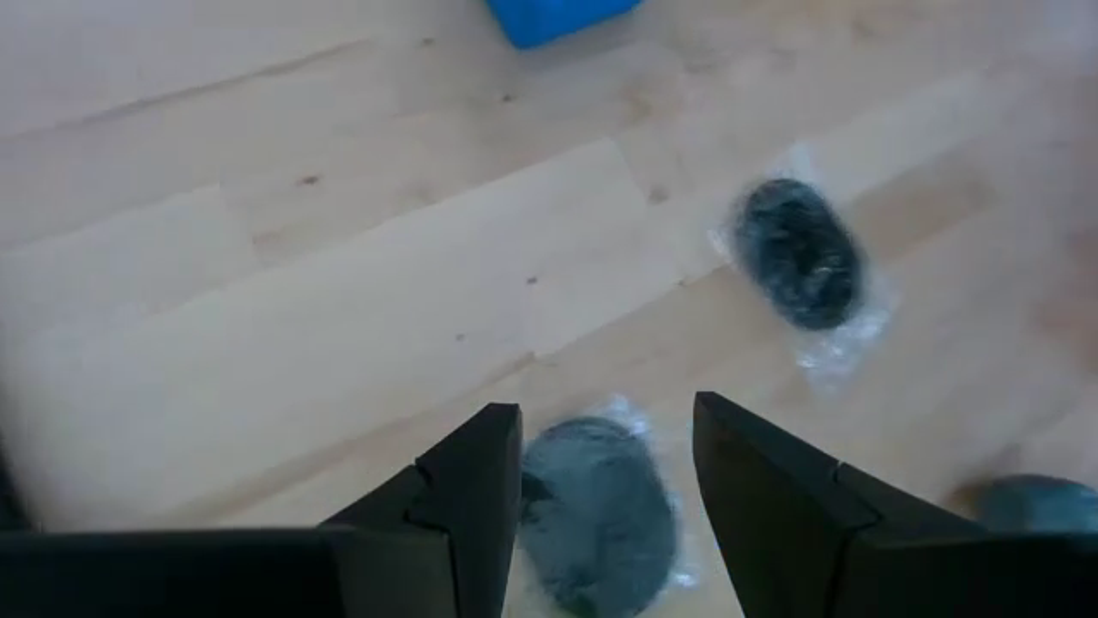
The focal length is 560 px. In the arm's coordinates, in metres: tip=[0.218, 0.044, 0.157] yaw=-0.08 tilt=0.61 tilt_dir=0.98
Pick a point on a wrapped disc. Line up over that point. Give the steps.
Wrapped disc: pixel (599, 514)
Spot straight below the gripper: (462, 413)
Error right in the image ≈ 0.066 m
Error up in the image ≈ -0.048 m
Image right, in the arm's axes = (cos(yaw), sin(yaw)) = (cos(-0.08), sin(-0.08)) = (0.997, -0.080)
Image up, in the arm's axes = (-sin(yaw), cos(yaw)) = (0.080, 0.997)
Move = error right · image right + error up · image up = 0.066 · (0.997, -0.080) + (-0.048) · (0.080, 0.997) = (0.062, -0.053) m
Target = tip + move = (0.218, 0.044) + (0.062, -0.053) = (0.280, -0.009) m
Distance to move = √(0.062² + (-0.053)²) = 0.082 m
Lined up already (within 0.02 m)? 0.082 ≥ 0.02, so no
